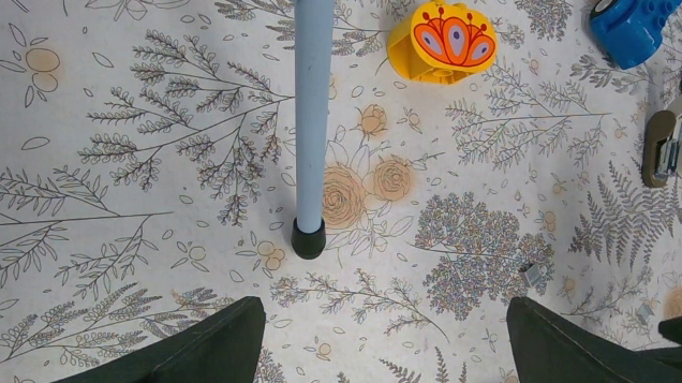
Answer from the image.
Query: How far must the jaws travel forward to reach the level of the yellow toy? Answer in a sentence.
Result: To be level with the yellow toy, the gripper must still advance 7.3 in.
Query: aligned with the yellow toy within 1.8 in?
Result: Yep
